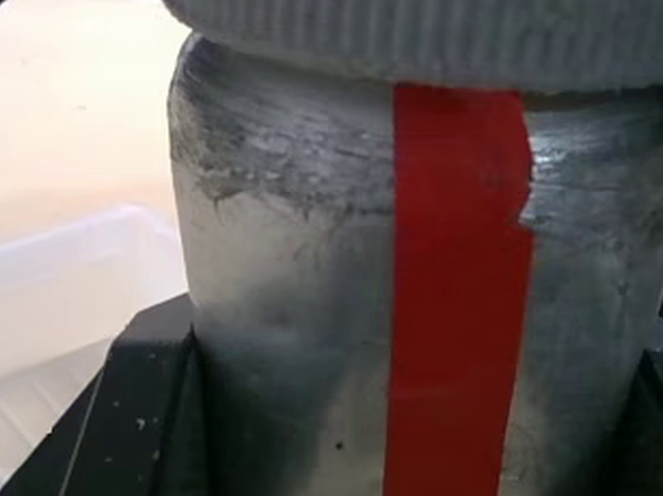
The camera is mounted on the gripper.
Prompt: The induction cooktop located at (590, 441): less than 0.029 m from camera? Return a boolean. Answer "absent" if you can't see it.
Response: absent

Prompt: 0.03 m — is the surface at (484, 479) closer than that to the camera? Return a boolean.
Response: False

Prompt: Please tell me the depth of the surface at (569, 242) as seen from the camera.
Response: 0.062 m, roughly.

